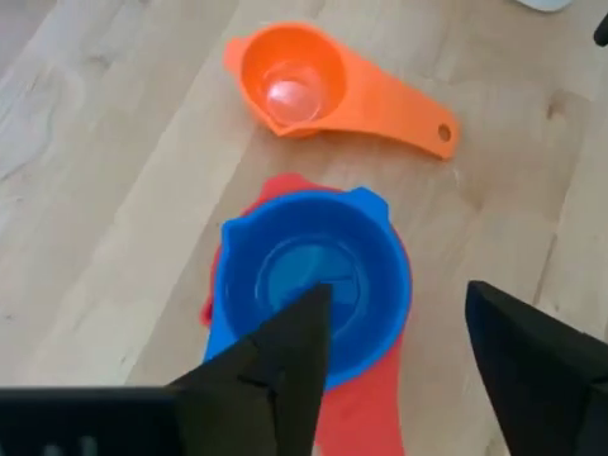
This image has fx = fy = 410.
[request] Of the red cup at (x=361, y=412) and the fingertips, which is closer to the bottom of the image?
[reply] the red cup at (x=361, y=412)
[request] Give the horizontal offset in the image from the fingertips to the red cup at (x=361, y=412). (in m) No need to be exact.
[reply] left by 0.01
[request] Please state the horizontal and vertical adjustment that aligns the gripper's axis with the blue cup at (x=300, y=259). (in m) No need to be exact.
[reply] left by 0.04, down by 0.02
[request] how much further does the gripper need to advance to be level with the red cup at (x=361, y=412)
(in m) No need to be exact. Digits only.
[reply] 0.03
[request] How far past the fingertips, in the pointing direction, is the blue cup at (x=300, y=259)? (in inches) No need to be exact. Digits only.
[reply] 3
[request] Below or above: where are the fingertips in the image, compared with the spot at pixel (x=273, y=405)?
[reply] above
